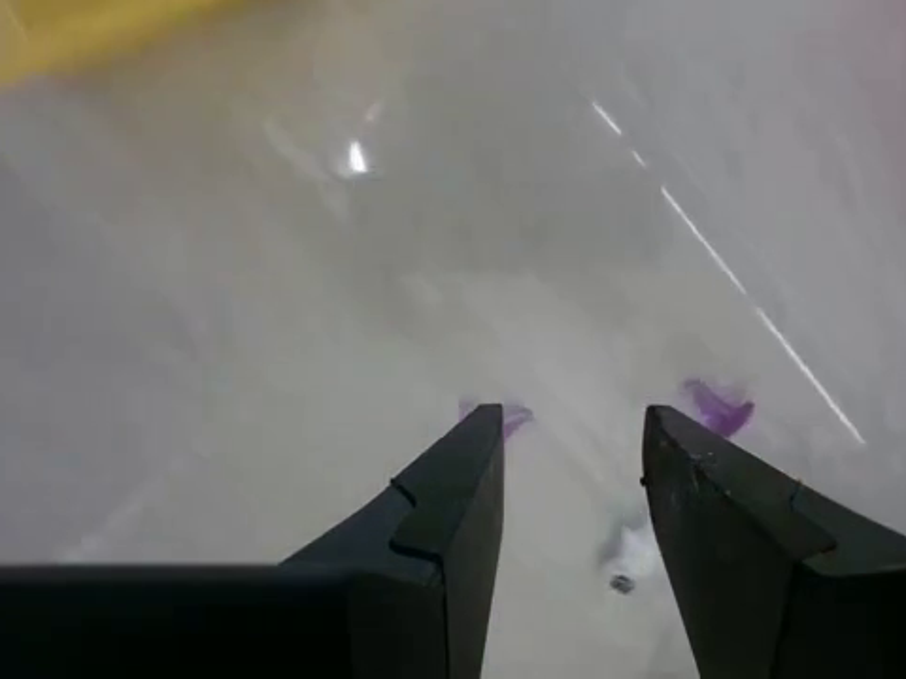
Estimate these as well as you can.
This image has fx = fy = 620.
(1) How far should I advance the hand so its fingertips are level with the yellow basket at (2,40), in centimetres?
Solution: 8
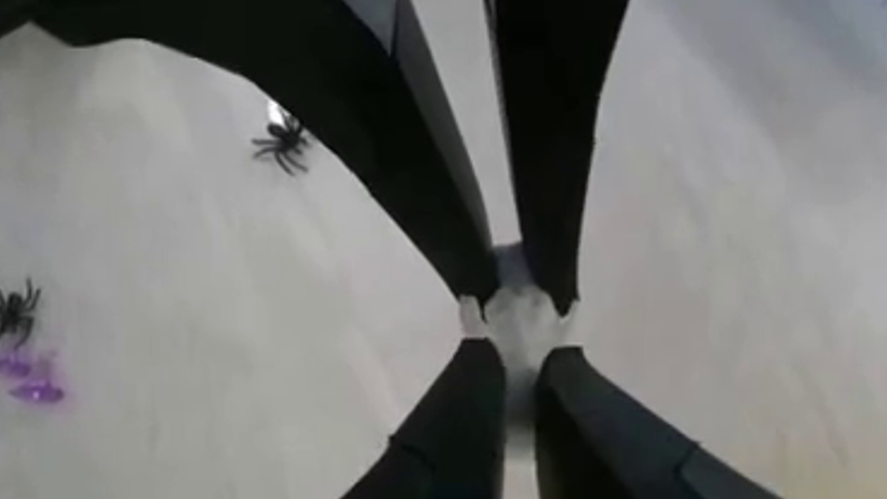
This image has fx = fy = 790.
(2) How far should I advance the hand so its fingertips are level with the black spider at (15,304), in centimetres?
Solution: 23
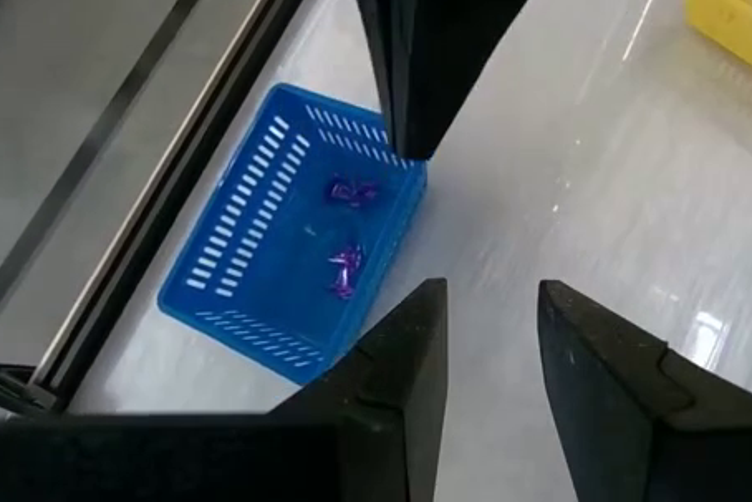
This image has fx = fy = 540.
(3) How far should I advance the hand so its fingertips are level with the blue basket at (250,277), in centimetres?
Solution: 22
